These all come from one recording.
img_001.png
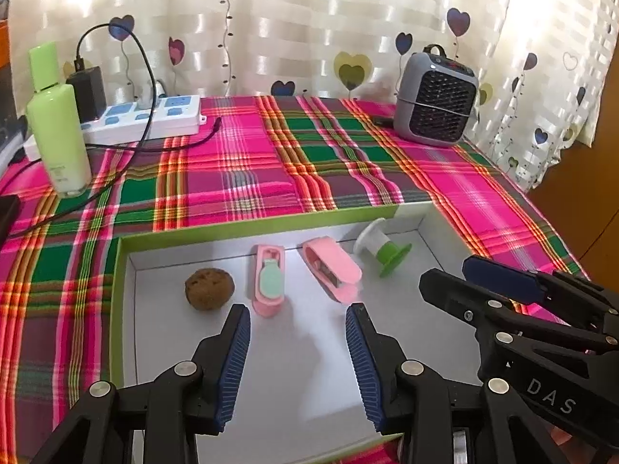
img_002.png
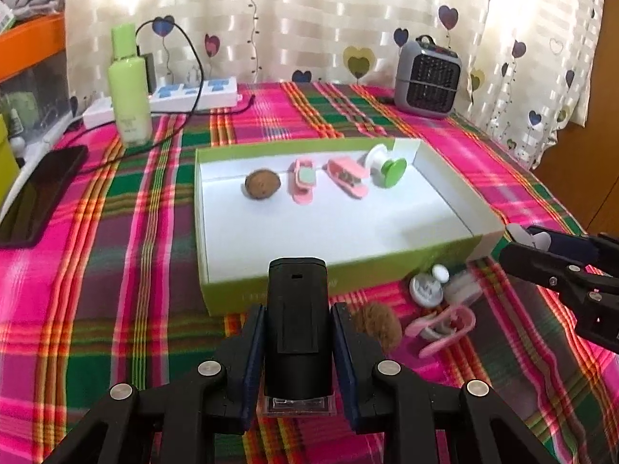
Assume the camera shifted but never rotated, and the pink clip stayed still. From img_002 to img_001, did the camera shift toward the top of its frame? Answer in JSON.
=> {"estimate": "yes"}
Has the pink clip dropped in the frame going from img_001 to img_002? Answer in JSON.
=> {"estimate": "no"}
